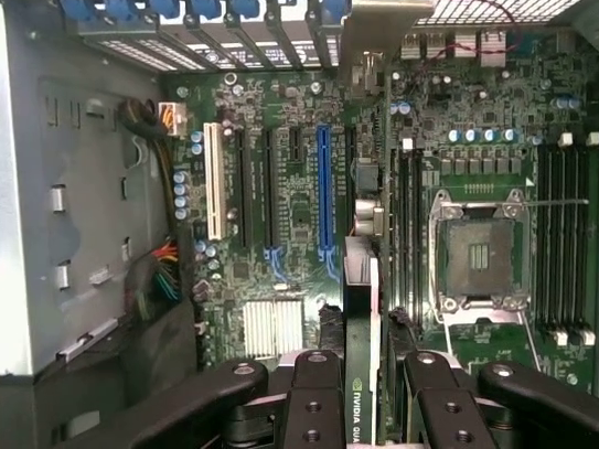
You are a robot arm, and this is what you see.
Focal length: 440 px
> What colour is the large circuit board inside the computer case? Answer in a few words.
Green
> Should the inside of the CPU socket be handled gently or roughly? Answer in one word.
Gently
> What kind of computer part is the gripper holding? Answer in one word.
GPU
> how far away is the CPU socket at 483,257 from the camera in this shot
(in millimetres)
330 millimetres
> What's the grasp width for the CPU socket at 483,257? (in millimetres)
77 millimetres
